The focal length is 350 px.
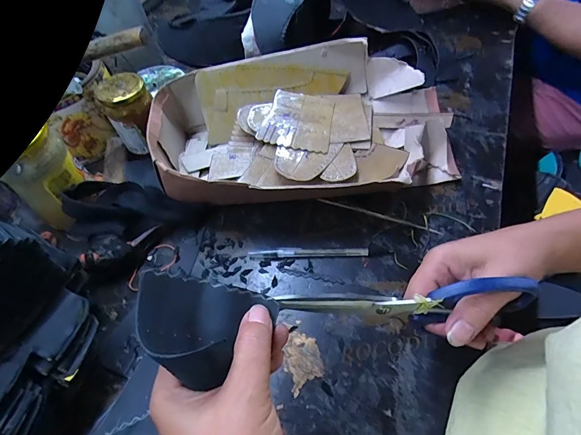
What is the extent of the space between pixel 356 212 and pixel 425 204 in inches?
3.21

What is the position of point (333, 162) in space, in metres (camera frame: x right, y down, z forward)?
(0.052, -0.067, 0.423)

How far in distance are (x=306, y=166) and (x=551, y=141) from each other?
0.58 metres

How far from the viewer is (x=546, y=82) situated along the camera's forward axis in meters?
0.66

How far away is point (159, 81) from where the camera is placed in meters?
0.53

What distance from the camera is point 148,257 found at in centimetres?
41.2

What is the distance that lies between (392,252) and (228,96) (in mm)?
302

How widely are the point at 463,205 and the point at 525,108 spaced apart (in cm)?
44.0

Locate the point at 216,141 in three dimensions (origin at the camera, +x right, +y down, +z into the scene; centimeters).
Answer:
(-10.5, -10.8, 49.4)

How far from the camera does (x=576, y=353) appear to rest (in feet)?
0.65

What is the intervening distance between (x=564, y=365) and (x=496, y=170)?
0.29 m

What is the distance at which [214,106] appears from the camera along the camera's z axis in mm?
485

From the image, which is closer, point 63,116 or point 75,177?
point 75,177

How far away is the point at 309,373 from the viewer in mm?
325

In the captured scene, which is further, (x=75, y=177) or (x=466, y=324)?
(x=75, y=177)

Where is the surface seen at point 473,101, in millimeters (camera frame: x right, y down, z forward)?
(263, -167, 502)

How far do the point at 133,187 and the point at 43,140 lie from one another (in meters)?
0.10

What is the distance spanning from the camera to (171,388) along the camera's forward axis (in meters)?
0.20

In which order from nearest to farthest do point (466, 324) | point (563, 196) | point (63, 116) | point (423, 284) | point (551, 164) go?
point (466, 324), point (423, 284), point (63, 116), point (563, 196), point (551, 164)

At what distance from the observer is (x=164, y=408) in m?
0.19

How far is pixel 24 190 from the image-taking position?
15.39 inches

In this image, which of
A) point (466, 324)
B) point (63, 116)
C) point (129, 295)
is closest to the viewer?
point (466, 324)

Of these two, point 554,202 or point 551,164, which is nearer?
point 554,202
